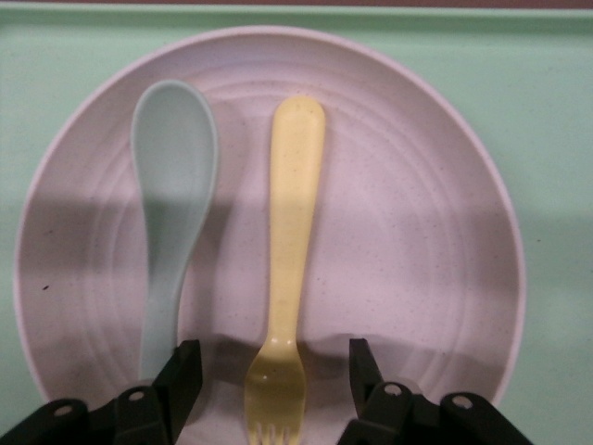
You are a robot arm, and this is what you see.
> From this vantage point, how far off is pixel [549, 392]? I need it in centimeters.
about 15.4 cm
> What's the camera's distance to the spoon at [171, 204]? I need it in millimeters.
about 146 mm
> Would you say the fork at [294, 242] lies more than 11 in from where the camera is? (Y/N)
N
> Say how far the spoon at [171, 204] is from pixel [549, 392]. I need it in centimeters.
about 18.0 cm
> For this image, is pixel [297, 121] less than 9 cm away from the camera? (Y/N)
N
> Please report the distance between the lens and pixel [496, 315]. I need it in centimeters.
about 14.2 cm
